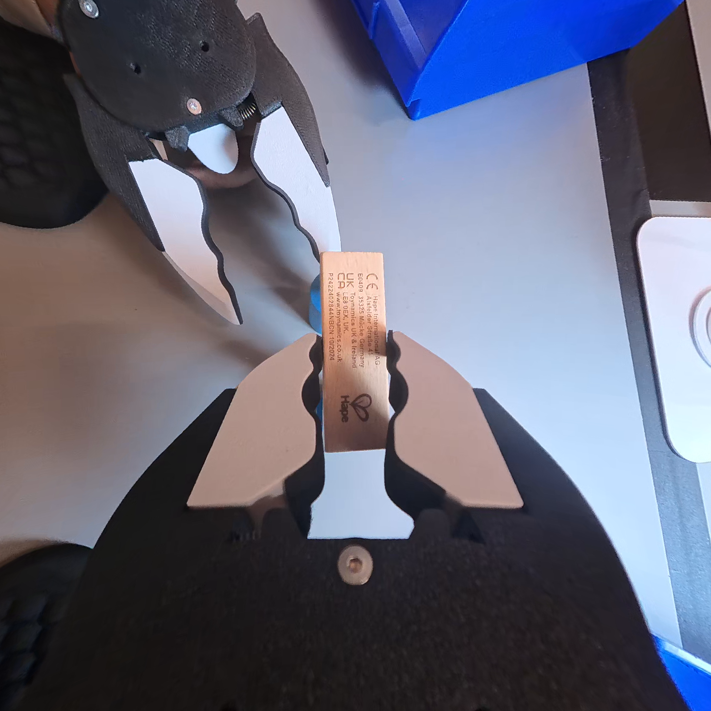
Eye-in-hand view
The camera is separated from the spot at pixel (595, 417) by 26 centimeters.
The camera is separated from the spot at pixel (149, 293) by 21 centimeters.
The camera is separated from the spot at pixel (507, 697) by 4 centimeters.
